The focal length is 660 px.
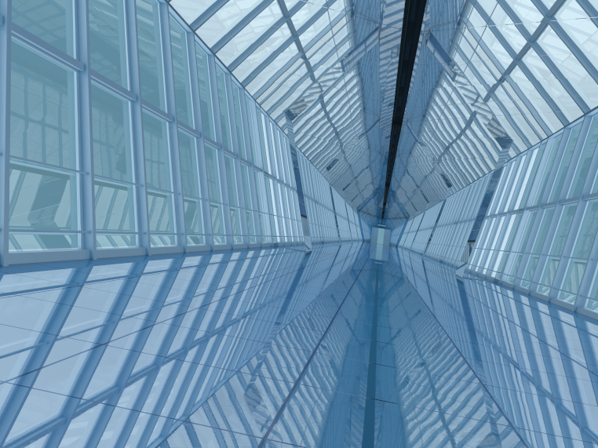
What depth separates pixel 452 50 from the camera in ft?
33.9

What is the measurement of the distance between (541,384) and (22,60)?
121 ft

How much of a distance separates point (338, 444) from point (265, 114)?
20.5 meters

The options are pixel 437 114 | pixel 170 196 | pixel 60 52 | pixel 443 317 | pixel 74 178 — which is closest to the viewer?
pixel 60 52

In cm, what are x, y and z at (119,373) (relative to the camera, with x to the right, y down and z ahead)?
(-79, 61, 328)

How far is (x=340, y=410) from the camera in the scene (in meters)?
3.30

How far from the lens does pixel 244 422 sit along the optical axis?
9.44 feet

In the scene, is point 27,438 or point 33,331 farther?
point 33,331

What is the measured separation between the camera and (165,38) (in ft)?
40.7

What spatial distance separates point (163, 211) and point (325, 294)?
19.6 m

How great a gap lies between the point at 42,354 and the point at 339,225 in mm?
57498

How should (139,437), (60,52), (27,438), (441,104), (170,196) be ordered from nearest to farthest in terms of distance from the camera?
(27,438) → (139,437) → (60,52) → (441,104) → (170,196)

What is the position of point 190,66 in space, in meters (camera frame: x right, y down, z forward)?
(-2.39, -3.31, 14.36)

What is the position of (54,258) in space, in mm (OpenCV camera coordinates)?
(-2539, 334, 7373)

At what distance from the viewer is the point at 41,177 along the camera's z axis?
32.6 metres

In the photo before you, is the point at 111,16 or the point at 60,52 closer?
the point at 60,52

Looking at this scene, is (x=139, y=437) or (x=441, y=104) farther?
(x=441, y=104)

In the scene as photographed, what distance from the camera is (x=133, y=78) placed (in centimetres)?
1037

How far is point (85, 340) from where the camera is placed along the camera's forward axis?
381cm

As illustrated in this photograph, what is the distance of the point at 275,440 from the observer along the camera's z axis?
273 centimetres

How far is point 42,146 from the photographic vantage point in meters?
33.1

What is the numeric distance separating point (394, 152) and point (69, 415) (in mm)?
22674

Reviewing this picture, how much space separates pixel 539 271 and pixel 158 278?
12325 mm
